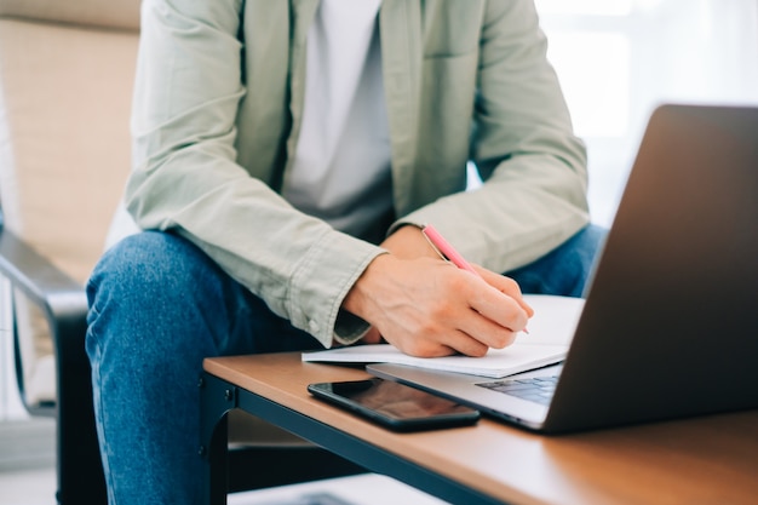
(1) How far from the camera would you say the smartphone at [395, 405] is? Round it.
Solution: 40 inches
(2) How far from the camera would you say the open notebook at [497, 360] is? Round it.
Solution: 45 inches
(3) How far from the camera would you say the spot at pixel [290, 222] is? Round it.
Solution: 51 inches
(4) How far from the camera would you say the pink pen at [448, 252] is? Round it.
Solution: 49 inches
